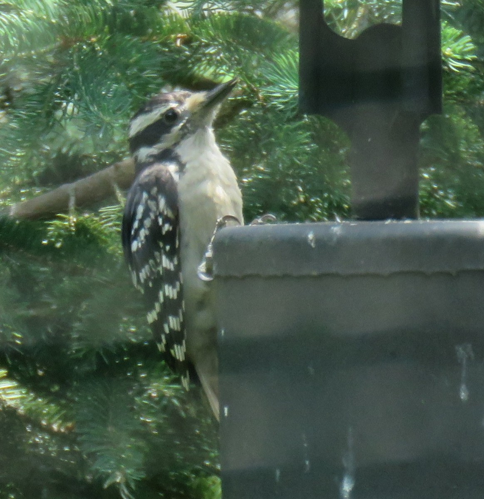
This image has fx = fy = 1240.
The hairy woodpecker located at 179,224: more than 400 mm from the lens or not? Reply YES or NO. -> YES
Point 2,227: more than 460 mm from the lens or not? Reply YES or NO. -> YES
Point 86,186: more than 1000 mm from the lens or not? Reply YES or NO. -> NO
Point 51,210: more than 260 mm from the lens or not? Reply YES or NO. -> YES
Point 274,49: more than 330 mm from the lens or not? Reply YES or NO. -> YES
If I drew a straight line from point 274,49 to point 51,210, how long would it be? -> 14.1 cm
